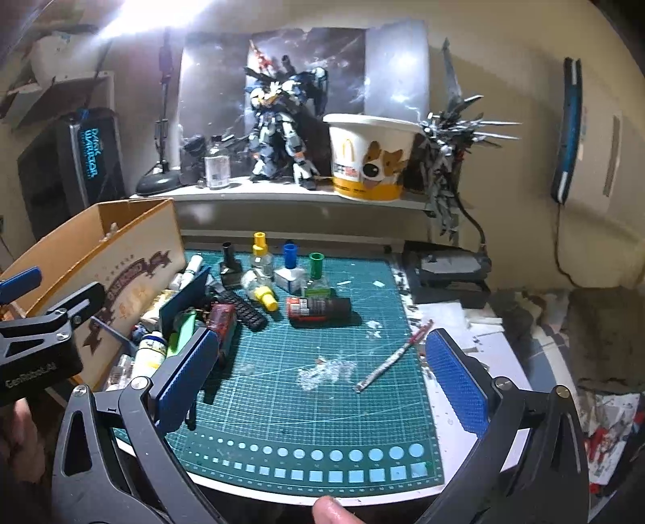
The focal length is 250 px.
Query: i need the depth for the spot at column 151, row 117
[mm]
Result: 498 millimetres
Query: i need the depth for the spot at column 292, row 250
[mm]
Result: 404 millimetres
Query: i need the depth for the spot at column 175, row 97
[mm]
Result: 435 millimetres
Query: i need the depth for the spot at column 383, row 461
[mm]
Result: 188 millimetres
